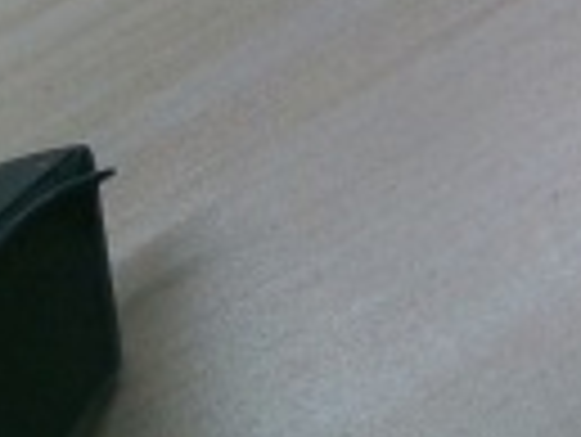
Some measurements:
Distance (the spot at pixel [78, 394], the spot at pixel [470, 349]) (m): 0.037
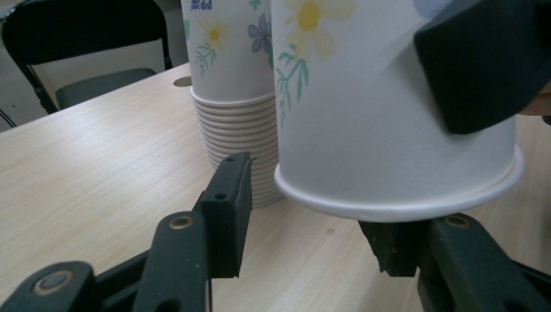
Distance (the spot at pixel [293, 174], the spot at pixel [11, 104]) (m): 1.558
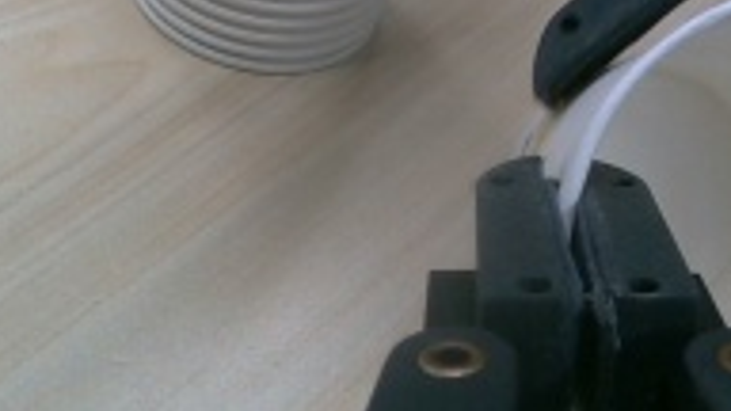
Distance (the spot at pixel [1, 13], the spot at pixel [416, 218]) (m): 0.120
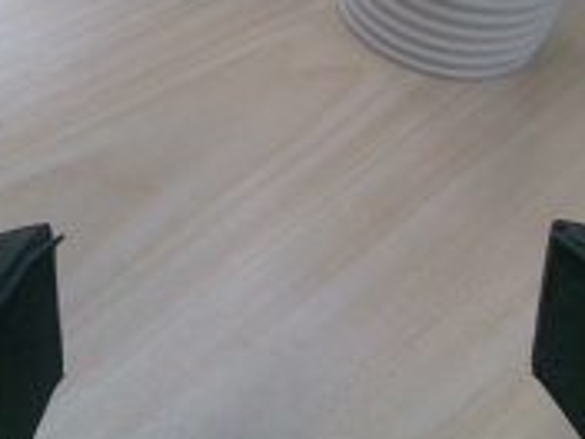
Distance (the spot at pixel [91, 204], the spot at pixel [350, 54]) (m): 0.101
